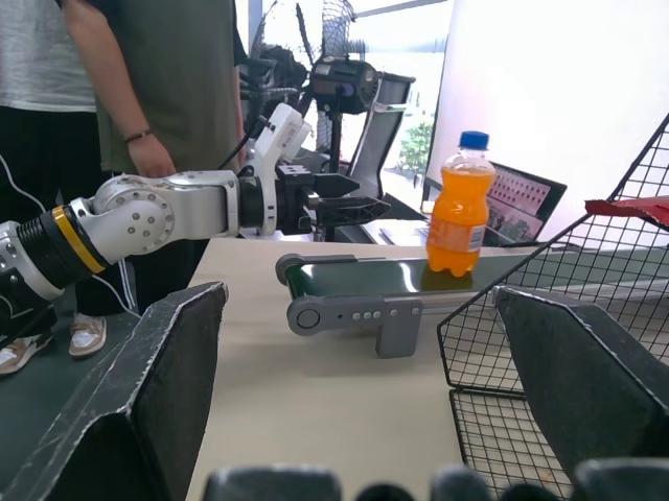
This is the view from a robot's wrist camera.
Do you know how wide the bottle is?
The span of the bottle from edge to edge is 57 mm.
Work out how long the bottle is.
Measured end to end, the bottle is approximately 156 mm.
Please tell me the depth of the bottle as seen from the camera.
The bottle is at a depth of 443 mm.
